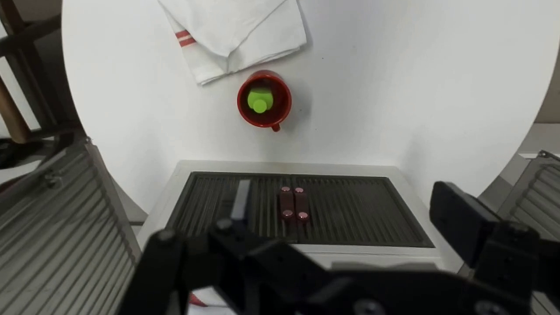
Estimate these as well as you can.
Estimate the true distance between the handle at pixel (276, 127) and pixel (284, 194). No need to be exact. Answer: 13cm
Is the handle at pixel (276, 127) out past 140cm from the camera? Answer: no
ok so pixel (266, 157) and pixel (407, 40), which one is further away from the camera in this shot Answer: pixel (266, 157)
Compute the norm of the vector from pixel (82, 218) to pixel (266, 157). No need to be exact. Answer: 39cm
